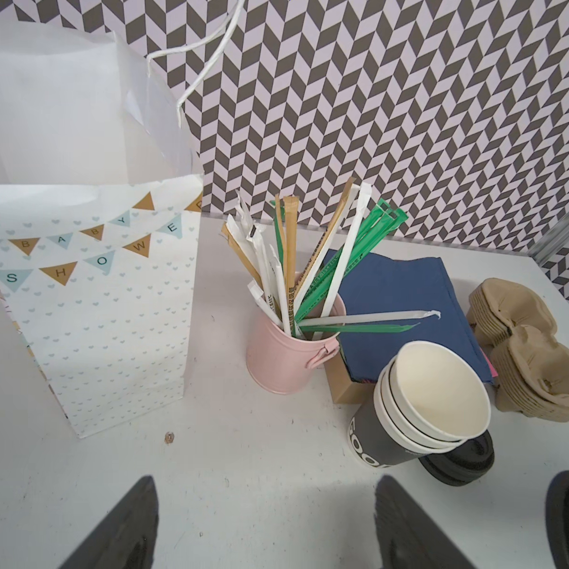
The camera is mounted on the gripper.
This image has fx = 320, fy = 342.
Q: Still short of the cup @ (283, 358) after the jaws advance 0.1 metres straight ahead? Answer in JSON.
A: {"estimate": true}
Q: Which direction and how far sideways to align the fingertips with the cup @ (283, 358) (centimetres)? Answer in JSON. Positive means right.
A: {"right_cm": 3}
